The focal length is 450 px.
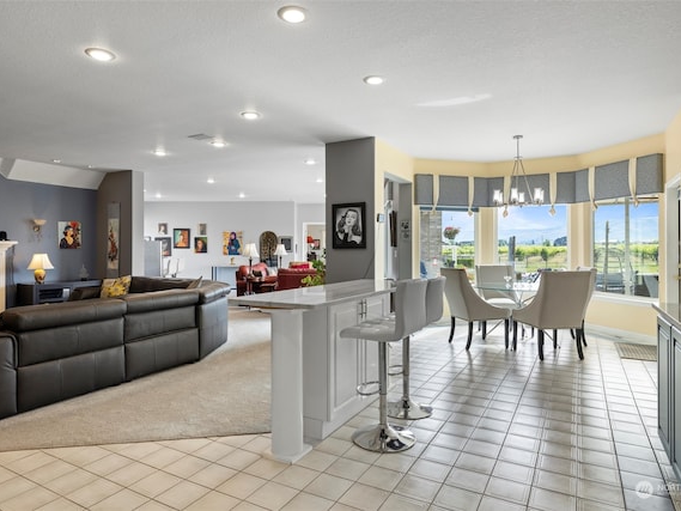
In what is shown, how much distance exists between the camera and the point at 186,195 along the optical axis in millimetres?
12076

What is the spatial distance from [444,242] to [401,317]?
532 centimetres

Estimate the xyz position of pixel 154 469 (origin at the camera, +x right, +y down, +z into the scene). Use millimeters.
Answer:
(-1046, 1208, 2519)

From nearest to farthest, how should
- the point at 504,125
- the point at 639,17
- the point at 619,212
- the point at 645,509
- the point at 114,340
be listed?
the point at 645,509 → the point at 639,17 → the point at 114,340 → the point at 504,125 → the point at 619,212

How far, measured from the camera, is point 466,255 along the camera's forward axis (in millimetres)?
7747

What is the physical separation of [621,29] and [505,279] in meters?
3.69

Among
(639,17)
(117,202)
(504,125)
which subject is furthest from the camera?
(117,202)

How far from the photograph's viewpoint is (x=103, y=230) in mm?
8491

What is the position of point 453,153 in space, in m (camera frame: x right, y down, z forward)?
(1.69, -1.53, 6.71)

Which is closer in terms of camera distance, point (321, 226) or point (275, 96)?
point (275, 96)

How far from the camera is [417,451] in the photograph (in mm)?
2724

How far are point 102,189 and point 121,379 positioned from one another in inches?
223

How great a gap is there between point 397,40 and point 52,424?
11.7ft

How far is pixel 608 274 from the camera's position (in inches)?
261

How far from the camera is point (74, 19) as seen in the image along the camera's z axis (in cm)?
271

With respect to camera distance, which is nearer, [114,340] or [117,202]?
[114,340]

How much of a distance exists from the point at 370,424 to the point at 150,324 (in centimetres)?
240

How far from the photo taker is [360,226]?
5.66 m

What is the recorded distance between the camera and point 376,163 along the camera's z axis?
18.6ft

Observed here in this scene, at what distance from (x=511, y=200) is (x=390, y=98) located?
2.37 meters

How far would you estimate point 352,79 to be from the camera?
368 cm

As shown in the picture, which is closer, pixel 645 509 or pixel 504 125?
pixel 645 509

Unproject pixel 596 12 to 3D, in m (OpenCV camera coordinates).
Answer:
(1.52, -1.44, 2.64)
